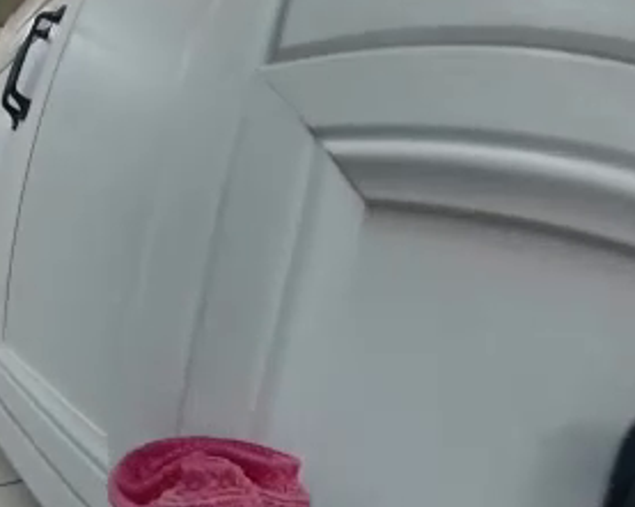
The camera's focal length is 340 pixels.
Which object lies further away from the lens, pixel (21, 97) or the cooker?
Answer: I'd need a view that shows the cooker, and this one doesn't.
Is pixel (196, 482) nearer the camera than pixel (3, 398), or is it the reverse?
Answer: pixel (196, 482)
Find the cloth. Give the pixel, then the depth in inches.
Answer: (207, 498), 2.6 inches
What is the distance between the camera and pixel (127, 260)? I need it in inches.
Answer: 6.5 inches
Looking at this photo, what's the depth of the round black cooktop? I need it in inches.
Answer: I'd need a view that shows the round black cooktop, and this one doesn't.
